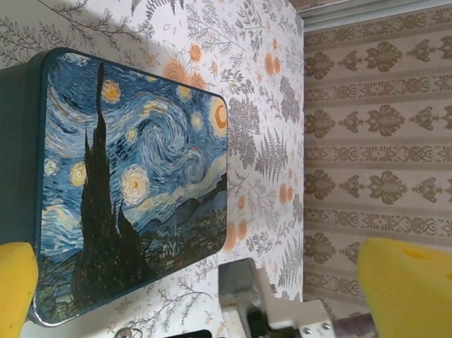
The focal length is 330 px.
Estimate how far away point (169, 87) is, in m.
0.22
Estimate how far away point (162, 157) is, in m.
0.21
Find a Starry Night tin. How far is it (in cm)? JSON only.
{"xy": [136, 176], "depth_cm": 19.4}
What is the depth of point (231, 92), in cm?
46.0
